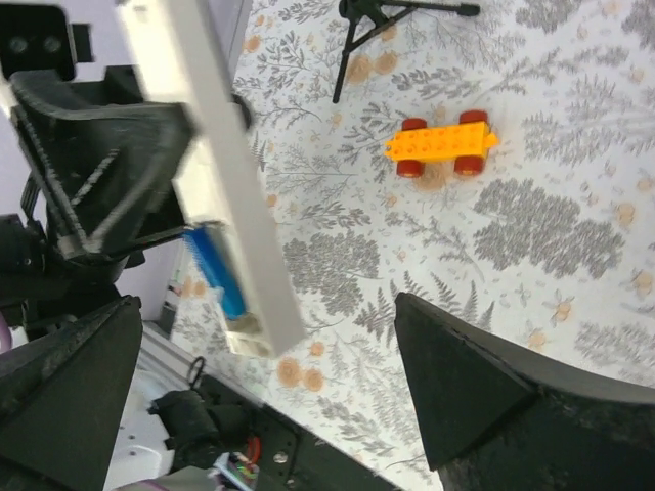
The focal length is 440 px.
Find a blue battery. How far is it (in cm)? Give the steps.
Position in the image: (213, 267)
Edge pixels: (193, 229), (240, 316)
Size in pixels = √((240 − 193)² + (316 − 229)²) = 99 px
Physical size ≈ 4.0 cm
Depth = focal length × physical size / size in pixels = 440 × 4.0 / 99 = 17.8 cm
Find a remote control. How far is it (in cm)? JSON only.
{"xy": [211, 153], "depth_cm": 16.0}
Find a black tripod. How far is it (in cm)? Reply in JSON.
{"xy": [375, 20], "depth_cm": 52.9}
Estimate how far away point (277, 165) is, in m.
0.645
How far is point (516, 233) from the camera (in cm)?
42.5
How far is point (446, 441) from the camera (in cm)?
10.7
